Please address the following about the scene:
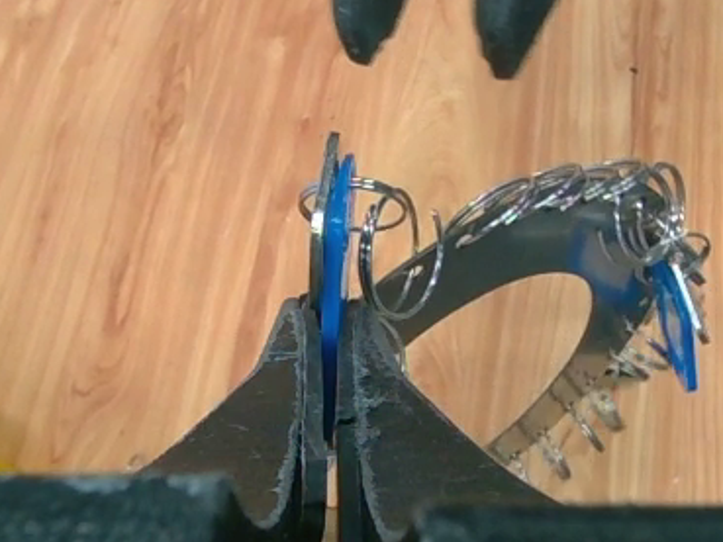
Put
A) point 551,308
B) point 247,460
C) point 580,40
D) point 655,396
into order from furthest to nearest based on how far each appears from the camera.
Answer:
1. point 580,40
2. point 551,308
3. point 655,396
4. point 247,460

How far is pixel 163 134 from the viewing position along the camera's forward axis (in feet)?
1.830

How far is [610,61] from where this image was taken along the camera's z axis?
1.523 ft

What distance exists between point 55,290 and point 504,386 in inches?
11.65

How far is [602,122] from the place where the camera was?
454 mm

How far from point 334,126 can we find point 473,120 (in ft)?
0.283

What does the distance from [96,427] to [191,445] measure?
43.6 centimetres

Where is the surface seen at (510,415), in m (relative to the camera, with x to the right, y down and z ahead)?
(0.071, 0.069, 0.415)

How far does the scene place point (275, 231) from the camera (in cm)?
49.9

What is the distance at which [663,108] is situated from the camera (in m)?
0.445

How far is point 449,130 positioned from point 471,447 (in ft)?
1.338

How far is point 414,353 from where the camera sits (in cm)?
44.4

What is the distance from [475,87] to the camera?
19.20 inches

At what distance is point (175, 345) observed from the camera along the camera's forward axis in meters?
0.496

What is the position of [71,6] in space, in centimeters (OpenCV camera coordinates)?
(-22.5, -20.5, 63.8)

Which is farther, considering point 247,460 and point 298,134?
point 298,134

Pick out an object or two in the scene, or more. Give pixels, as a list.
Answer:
- keyring [539,190]
- blue key [336,261]

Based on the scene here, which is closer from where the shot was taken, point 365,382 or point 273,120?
point 365,382
